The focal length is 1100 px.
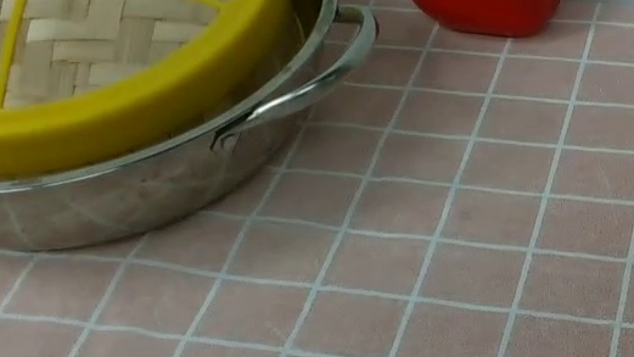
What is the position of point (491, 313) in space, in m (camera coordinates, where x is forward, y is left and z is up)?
(0.496, -0.078, -0.062)

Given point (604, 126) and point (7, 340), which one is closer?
point (7, 340)

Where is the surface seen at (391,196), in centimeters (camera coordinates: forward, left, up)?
(56.8, -3.8, -0.9)

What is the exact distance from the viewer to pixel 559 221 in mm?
532

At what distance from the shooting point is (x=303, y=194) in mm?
581

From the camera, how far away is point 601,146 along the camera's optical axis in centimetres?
56.9

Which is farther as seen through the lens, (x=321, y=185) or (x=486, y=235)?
(x=321, y=185)

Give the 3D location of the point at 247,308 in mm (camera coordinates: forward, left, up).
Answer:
(527, 32, -61)

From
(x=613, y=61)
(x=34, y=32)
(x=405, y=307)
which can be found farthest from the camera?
(x=613, y=61)

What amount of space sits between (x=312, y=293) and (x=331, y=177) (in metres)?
0.08

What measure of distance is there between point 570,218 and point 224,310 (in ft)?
0.56

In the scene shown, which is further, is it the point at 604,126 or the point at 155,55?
the point at 604,126

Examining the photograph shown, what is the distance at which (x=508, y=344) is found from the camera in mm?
480

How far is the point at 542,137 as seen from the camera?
583 millimetres

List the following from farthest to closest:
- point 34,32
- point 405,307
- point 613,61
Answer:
point 613,61
point 34,32
point 405,307

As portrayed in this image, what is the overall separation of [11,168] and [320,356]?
6.40 inches

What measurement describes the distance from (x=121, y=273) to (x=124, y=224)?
0.079 ft

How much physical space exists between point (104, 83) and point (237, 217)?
9.5 cm

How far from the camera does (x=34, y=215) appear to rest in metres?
0.53

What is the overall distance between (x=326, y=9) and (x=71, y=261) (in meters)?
0.18

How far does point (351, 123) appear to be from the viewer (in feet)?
2.03

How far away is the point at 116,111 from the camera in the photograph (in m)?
0.52

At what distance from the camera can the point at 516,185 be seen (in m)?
0.56
